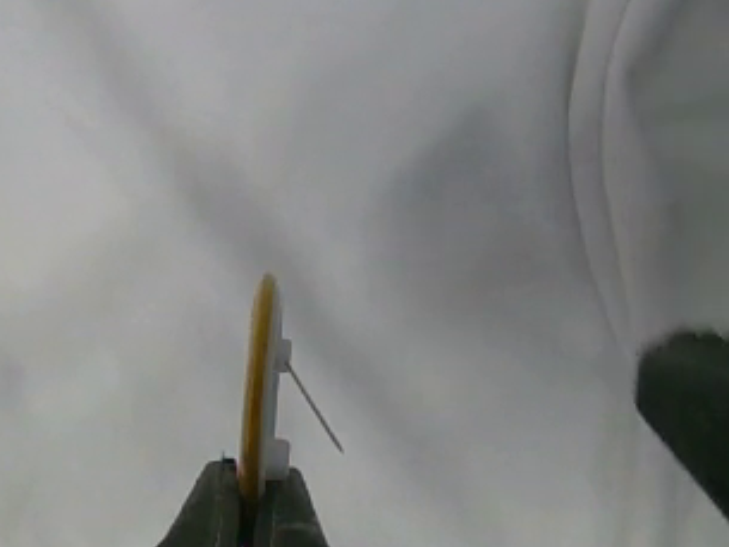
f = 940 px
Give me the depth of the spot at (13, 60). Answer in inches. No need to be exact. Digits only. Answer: 8
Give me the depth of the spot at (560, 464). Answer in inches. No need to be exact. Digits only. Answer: 8
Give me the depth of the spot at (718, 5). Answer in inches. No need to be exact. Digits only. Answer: 7
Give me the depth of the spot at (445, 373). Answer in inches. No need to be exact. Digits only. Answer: 8
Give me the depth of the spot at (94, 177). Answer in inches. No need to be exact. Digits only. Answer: 8
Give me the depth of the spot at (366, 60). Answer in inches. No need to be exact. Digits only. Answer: 7
